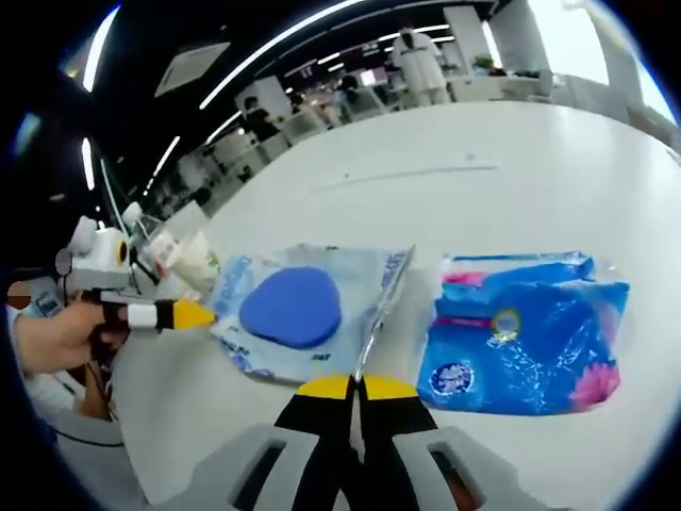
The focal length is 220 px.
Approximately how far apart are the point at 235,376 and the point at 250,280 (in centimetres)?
11.0

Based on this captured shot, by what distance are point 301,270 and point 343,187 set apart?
0.593 feet

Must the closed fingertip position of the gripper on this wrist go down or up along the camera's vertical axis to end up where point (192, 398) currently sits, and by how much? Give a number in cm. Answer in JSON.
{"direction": "down", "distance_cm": 8.0}

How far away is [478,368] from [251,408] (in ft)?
0.514

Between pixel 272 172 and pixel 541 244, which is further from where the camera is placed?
pixel 272 172

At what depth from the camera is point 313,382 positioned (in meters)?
0.091

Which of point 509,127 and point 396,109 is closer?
point 509,127

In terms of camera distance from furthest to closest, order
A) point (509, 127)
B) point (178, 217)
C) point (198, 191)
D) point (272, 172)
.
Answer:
point (198, 191) → point (178, 217) → point (272, 172) → point (509, 127)

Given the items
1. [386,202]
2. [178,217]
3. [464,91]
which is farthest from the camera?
[464,91]

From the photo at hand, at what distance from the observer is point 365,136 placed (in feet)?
1.749

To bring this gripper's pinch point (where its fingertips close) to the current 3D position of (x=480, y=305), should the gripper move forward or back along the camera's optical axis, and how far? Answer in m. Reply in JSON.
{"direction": "back", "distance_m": 0.026}

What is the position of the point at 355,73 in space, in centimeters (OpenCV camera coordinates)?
(5.5, -258.6, 222.9)

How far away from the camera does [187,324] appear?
0.172 meters

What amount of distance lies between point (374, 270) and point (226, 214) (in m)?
0.541

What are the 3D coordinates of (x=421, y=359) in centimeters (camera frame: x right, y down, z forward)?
(4.1, 5.6, 12.1)

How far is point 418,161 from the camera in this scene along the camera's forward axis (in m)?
0.306

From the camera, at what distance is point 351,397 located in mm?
84

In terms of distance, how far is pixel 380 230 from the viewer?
0.221 meters

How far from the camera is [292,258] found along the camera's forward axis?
0.748 feet

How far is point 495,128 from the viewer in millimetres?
319

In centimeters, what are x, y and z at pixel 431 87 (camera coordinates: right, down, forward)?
(84.0, -187.2, 171.7)

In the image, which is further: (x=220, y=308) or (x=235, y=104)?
(x=235, y=104)

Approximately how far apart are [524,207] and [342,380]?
21.4 cm

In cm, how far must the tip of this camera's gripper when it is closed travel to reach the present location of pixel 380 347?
1.1

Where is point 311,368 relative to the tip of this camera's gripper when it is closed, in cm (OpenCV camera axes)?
(-3.8, 1.3, 0.8)

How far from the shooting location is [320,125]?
236.7 cm

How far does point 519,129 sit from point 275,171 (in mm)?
683
